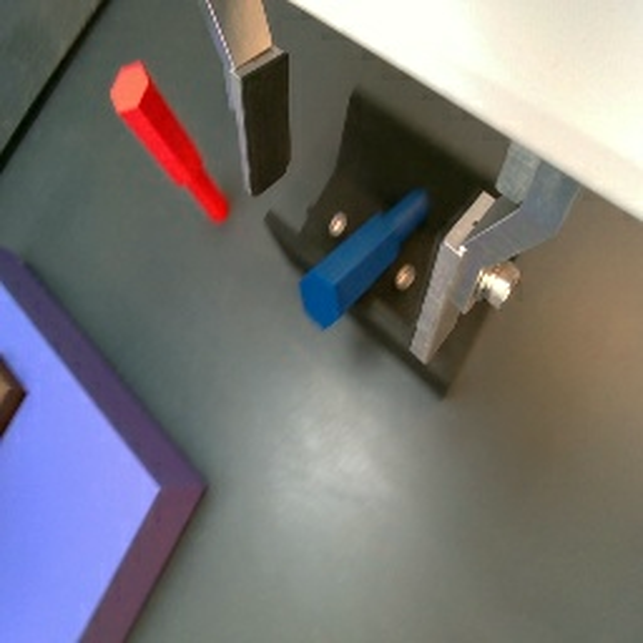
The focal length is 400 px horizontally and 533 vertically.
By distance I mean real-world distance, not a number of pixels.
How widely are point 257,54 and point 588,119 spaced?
115 mm

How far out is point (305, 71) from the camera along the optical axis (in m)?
0.297

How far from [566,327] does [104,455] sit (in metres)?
0.262

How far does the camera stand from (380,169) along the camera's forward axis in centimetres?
24.6

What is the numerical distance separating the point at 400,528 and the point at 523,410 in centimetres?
8.5

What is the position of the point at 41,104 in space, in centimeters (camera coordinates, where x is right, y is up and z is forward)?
(-25.1, 15.2, 35.8)

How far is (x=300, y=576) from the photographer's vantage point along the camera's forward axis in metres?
0.227

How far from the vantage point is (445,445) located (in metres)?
0.223

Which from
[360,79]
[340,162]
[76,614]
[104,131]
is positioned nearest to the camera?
[76,614]

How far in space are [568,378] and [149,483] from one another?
0.230 metres

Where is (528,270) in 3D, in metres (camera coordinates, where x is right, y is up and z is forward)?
(0.127, 0.024, 0.232)

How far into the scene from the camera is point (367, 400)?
0.238m

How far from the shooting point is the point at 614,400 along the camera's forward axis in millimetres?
208

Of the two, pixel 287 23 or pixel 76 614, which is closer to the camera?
pixel 76 614

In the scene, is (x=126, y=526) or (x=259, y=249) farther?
(x=259, y=249)

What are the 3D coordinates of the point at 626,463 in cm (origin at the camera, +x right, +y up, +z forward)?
(16.2, -5.4, 20.1)

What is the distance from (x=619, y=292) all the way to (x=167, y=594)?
0.298 metres

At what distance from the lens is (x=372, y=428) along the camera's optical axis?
0.769ft

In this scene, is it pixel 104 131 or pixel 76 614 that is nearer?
pixel 76 614

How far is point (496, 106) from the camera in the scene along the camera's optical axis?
6.9 centimetres

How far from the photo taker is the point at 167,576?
0.245 m

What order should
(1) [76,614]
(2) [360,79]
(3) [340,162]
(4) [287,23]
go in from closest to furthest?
(1) [76,614] < (3) [340,162] < (2) [360,79] < (4) [287,23]

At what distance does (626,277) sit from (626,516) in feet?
0.317
